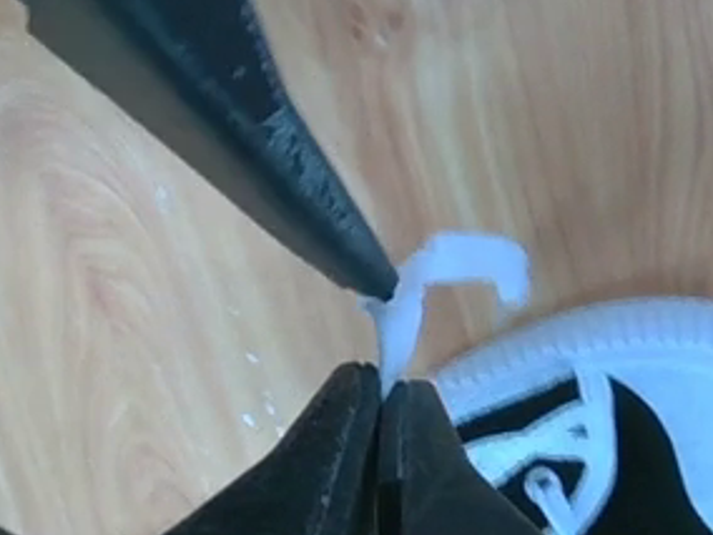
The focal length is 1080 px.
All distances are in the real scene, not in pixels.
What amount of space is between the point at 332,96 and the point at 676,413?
0.423 ft

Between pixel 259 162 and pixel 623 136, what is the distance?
0.204 m

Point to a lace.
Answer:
(458,262)

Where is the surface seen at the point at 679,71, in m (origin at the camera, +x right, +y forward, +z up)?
(0.089, 0.292, 0.054)

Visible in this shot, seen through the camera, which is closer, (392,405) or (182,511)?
(392,405)

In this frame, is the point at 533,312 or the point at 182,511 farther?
the point at 182,511

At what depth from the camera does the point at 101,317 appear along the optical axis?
324mm

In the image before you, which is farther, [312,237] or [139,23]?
[312,237]

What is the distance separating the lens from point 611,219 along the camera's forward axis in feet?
0.980

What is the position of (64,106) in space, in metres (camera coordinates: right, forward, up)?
(-0.085, 0.320, 0.047)

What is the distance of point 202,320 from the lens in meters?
0.320

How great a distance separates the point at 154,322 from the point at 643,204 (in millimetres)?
146

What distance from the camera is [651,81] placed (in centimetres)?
29.4

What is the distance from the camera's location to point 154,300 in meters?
0.321

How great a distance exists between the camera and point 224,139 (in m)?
0.108

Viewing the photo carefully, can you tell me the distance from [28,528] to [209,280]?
3.75 inches

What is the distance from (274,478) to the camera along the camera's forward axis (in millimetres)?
104

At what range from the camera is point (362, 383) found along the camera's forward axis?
14.1 cm
